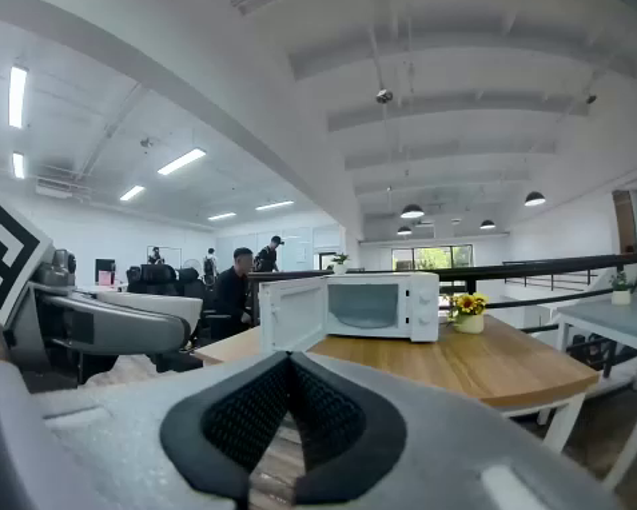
Measure how far the point at [406, 108] and the point at [124, 207] are from each other. (Unit: meters) 6.86
I need to know which is nearer the camera, the microwave at [363, 309] or the point at [437, 124]. microwave at [363, 309]
Looking at this photo, what's the depth of the point at [124, 207], in meters? 3.88
Next: the point at [430, 140] or the point at [406, 108], which is closer to the camera? point at [406, 108]
Please report the distance between the lens and the point at [407, 183]. (Unit: meters) 5.15
